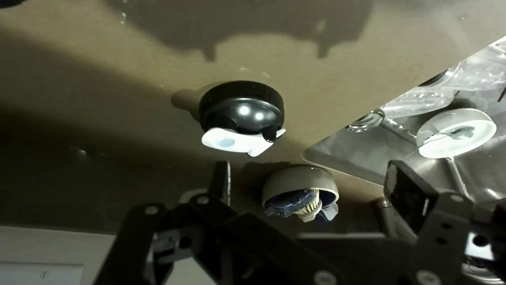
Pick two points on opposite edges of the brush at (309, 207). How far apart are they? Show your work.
Physical span ≈ 4.9 cm
Edges: (302, 219), (319, 195)
Span in pixels = √((319 − 302)² + (219 − 195)²) = 29 px
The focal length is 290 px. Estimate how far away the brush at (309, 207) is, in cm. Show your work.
Depth = focal length × physical span / span in pixels = 290 × 4.9 / 29 = 49.0 cm
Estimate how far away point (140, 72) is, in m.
0.272
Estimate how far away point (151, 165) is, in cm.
44.5
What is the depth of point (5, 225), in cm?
32.4
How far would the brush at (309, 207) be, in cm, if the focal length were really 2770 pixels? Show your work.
Depth = focal length × physical span / span in pixels = 2770 × 4.9 / 29 = 468.0 cm
